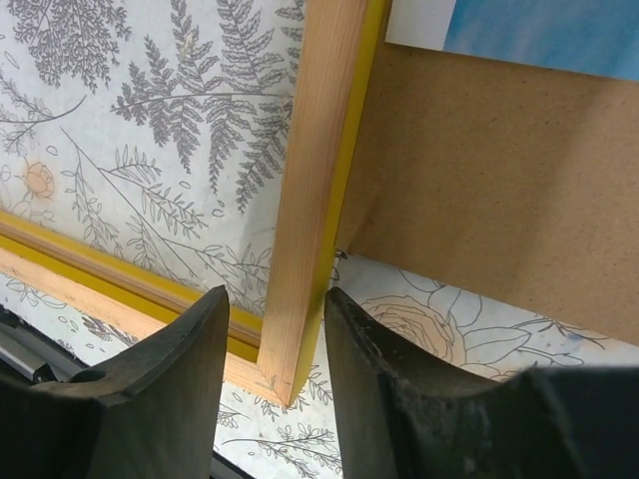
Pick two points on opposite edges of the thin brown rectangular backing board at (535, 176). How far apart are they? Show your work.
Real span ≈ 6.3 cm
Opposite edges: (516, 305), (552, 71)
Span in pixels = √((552 - 516)² + (305 - 71)²) = 237 px
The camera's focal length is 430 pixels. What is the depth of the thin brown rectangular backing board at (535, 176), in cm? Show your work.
Distance = focal length · real span / span in pixels = 430 · 6.3 / 237 = 11.4 cm
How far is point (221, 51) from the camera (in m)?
0.14
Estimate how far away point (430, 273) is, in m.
0.13
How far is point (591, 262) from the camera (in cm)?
11.1
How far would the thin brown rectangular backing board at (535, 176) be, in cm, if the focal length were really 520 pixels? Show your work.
Distance = focal length · real span / span in pixels = 520 · 6.3 / 237 = 13.8 cm
